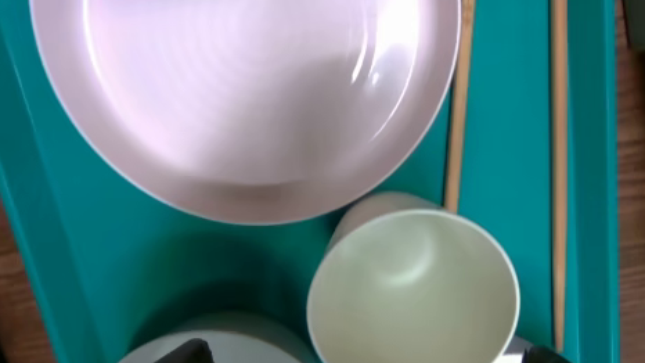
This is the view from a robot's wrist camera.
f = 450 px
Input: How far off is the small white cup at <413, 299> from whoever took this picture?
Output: 22.9 centimetres from the camera.
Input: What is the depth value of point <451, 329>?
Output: Maybe 19.4 centimetres.
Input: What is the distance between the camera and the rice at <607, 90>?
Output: No rice in view, so I can't say.
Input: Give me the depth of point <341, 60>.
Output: About 22.5 centimetres from the camera.
